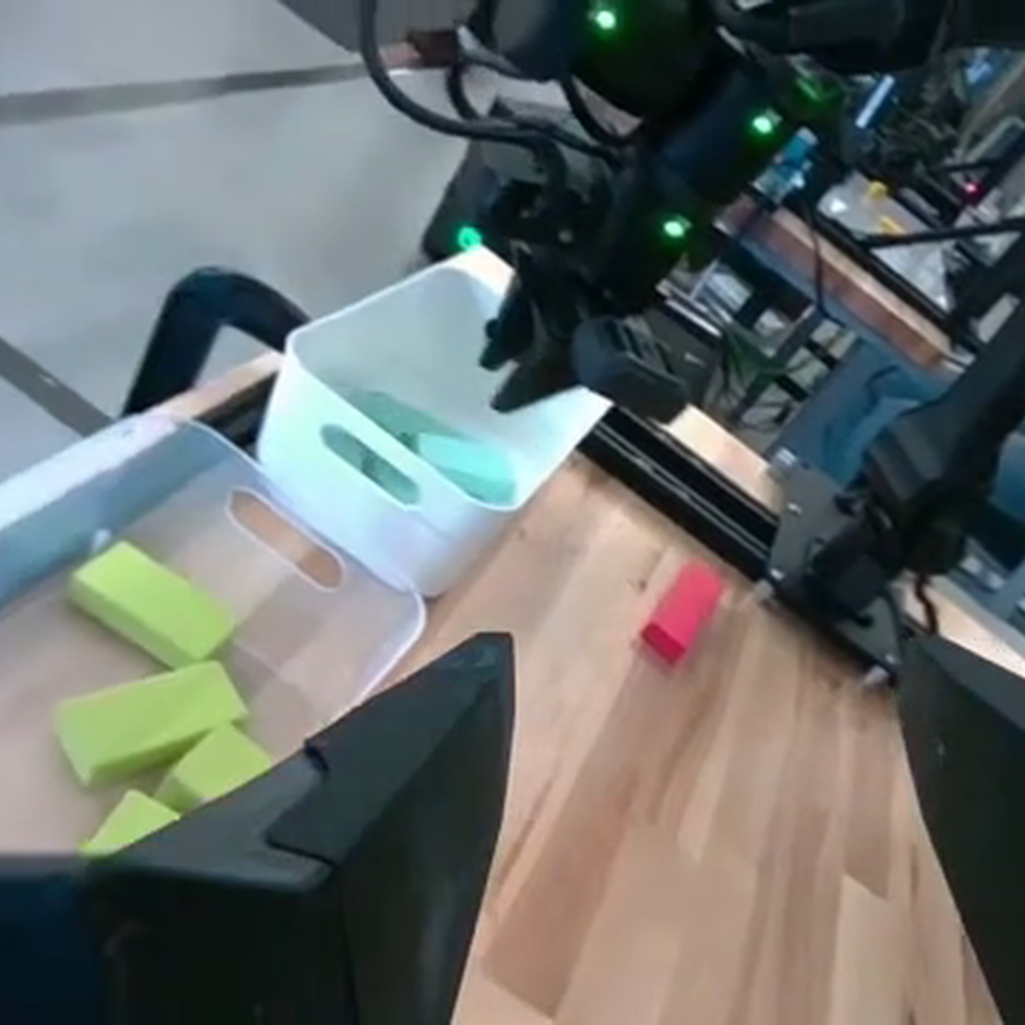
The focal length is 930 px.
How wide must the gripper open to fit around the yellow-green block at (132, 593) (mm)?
About 30 mm
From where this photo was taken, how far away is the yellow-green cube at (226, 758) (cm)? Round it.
About 33 cm
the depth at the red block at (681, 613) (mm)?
About 582 mm
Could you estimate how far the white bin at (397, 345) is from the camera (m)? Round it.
About 0.56 m
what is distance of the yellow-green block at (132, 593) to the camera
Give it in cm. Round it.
About 37 cm
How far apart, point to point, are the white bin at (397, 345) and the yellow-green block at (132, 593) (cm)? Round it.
About 24 cm
